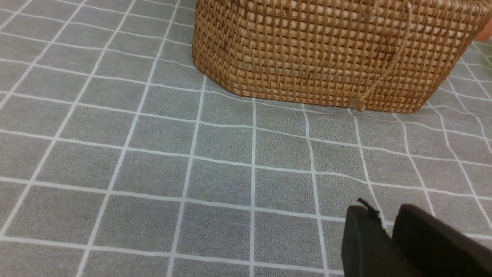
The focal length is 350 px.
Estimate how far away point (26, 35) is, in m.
0.336
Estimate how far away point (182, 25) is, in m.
0.404
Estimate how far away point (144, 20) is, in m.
0.395
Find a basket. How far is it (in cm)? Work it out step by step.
Position in the image: (326, 49)
Edges: (192, 56), (461, 56)
Size in the image = 461 − 192 = 269 px
Actual size ≈ 25.1 cm
Depth = focal length × actual size / size in the image = 350 × 25.1 / 269 = 32.7 cm
